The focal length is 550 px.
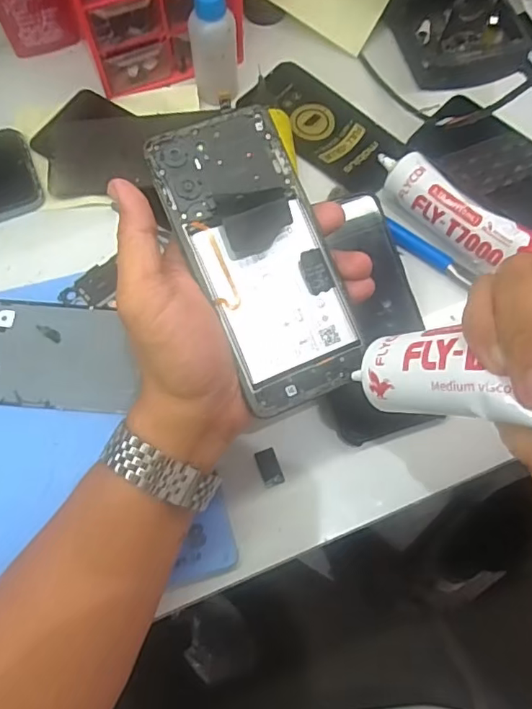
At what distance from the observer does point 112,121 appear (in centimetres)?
44.7

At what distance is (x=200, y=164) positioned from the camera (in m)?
0.304

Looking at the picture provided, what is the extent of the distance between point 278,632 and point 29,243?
1.277 ft

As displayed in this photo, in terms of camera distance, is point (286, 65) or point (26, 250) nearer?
point (26, 250)

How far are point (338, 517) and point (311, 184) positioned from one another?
25.0 centimetres

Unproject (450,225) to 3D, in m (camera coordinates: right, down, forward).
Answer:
(0.131, -0.092, 0.389)

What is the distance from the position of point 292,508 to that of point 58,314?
0.682 ft

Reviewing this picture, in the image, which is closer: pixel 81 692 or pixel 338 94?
pixel 81 692

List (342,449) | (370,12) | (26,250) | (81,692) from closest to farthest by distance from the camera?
1. (81,692)
2. (342,449)
3. (26,250)
4. (370,12)

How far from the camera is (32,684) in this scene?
0.250m

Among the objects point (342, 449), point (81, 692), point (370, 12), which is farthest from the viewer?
point (370, 12)

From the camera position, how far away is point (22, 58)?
1.556 feet

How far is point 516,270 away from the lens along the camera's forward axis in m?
0.213

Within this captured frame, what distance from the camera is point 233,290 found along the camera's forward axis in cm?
29.6

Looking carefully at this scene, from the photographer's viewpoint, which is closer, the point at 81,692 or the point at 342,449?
the point at 81,692

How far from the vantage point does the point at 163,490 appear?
0.274 metres

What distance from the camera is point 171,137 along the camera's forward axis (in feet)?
0.998

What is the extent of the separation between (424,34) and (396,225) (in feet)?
0.630

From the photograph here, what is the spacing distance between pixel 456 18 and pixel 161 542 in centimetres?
47.8

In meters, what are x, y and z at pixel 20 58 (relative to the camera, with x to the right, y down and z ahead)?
(-0.213, -0.257, 0.473)

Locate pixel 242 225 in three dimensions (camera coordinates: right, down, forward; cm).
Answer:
(-1.2, -6.8, 28.9)

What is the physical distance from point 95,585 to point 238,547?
97 millimetres

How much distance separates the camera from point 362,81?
0.475 m
